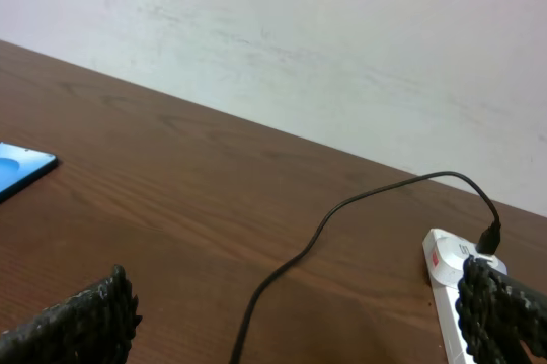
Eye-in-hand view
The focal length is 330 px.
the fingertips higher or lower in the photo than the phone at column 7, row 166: lower
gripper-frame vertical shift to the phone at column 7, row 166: down by 6.1 cm
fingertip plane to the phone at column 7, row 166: 25.3 cm
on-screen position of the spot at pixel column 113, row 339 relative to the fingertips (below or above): below
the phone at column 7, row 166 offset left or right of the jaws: left by 30.7 cm
